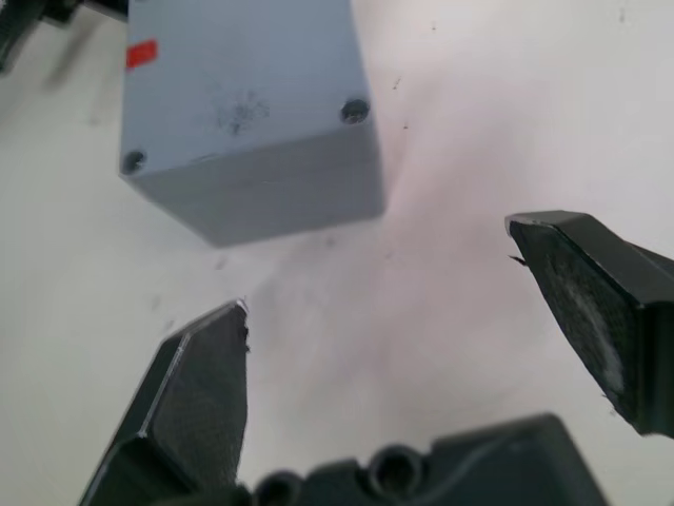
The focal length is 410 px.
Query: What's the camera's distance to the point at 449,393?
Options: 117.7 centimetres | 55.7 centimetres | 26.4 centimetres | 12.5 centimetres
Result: 12.5 centimetres
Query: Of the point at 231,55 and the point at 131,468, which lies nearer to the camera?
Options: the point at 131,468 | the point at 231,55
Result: the point at 131,468
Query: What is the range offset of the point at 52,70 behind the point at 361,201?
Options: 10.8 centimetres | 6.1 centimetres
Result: 6.1 centimetres
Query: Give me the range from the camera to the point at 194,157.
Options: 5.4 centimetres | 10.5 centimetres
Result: 10.5 centimetres
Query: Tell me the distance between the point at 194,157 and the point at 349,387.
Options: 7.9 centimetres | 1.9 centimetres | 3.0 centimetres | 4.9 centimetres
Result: 7.9 centimetres
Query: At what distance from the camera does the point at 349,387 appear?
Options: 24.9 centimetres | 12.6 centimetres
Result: 12.6 centimetres
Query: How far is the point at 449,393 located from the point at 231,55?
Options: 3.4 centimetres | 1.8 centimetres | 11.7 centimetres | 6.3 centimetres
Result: 11.7 centimetres
